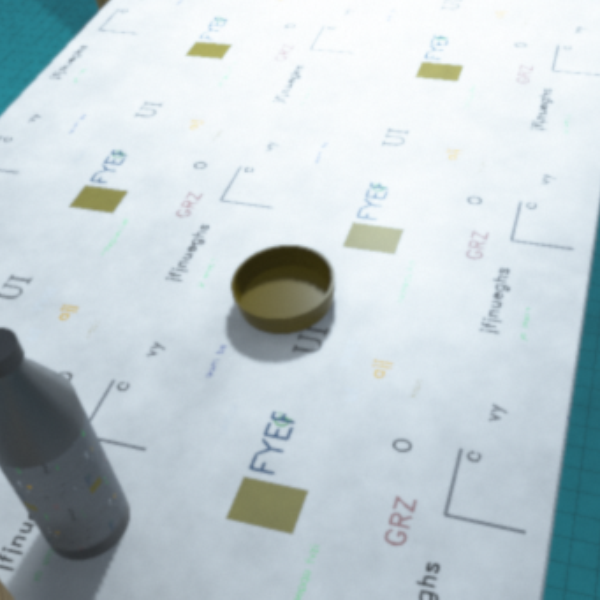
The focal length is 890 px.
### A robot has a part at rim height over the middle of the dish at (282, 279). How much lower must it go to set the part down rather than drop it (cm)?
2.3 centimetres.

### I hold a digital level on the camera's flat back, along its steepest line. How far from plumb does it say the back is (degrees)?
46 deg.

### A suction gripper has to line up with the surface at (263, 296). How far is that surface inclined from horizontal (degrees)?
0 deg.

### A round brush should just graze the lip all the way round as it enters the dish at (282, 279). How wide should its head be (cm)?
9.0 centimetres.

